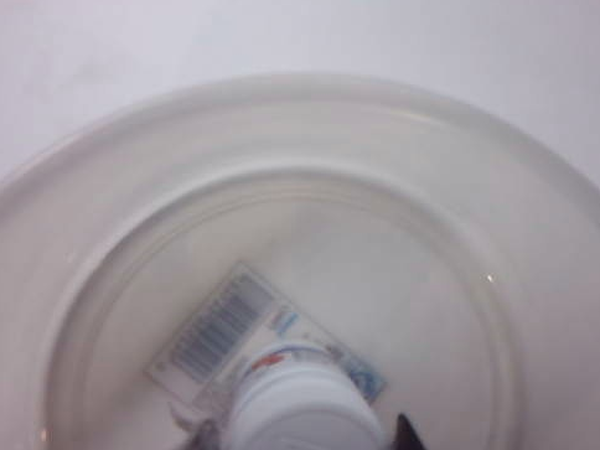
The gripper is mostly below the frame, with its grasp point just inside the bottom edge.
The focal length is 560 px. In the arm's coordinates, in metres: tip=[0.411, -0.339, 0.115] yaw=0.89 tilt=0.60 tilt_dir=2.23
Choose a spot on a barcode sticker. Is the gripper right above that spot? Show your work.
Barcode sticker: at (244, 315)
Where the gripper would land: (304, 428)
Gap right in the picture ≈ -0.014 m
Gap up in the picture ≈ 0.014 m
Picture right, in the arm's axes = (cos(yaw), sin(yaw)) = (cos(0.89), sin(0.89)) = (0.629, 0.777)
Picture up, in the arm's axes = (-sin(yaw), cos(yaw)) = (-0.777, 0.629)
Move = gap right * picture right + gap up * picture up = -0.014 * (0.629, 0.777) + 0.014 * (-0.777, 0.629) = (-0.020, -0.002) m
Goal = tip + move = (0.411, -0.339) + (-0.020, -0.002) = (0.391, -0.341) m
Distance to move = sqrt((-0.020)^2 + (-0.002)^2) = 0.02010 m
Lined up (within 0.02 m)? 0.02010 >= 0.02, so no
